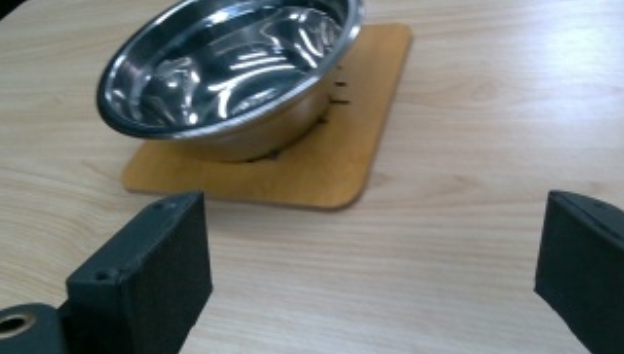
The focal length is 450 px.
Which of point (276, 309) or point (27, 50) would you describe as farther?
point (27, 50)

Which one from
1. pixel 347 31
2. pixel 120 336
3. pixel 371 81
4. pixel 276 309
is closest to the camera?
pixel 120 336

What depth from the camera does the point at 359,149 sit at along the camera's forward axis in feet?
0.700

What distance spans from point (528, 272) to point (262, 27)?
19.9cm

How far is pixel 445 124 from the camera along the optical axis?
212 millimetres

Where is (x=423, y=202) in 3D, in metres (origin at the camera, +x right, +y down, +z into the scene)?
(0.047, 0.011, 0.187)

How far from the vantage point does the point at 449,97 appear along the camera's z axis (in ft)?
0.734

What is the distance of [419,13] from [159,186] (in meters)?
0.189

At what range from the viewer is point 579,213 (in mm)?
80

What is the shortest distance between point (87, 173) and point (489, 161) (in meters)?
0.224

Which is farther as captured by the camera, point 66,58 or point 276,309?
point 66,58

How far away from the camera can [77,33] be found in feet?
1.379

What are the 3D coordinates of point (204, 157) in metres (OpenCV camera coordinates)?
(-0.052, -0.009, 0.223)

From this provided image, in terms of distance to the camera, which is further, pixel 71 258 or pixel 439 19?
pixel 439 19

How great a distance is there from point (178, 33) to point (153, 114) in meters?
0.059

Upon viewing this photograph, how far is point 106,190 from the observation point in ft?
0.836

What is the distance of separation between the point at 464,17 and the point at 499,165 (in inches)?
4.75

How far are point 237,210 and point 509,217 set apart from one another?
0.396ft

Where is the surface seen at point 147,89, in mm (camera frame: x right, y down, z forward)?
(-89, -47, 248)

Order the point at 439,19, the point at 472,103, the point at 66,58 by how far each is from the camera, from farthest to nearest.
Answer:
the point at 66,58
the point at 439,19
the point at 472,103

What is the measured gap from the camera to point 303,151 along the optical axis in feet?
0.733

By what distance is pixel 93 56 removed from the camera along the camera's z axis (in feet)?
1.240

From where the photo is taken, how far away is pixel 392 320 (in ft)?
0.516
